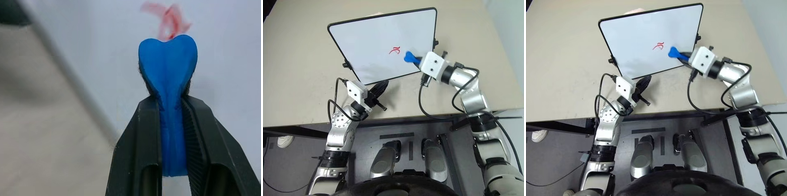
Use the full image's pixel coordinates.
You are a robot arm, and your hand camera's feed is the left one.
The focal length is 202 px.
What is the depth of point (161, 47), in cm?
10.7
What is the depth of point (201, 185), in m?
0.06
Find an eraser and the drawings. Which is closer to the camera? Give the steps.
Eraser: pixel (168, 75), depth ≈ 9.8 cm
Drawings: pixel (166, 17), depth ≈ 15.8 cm
Compare the depths: 9.8 < 15.8
Closer to the camera: eraser
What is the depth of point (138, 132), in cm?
6.8
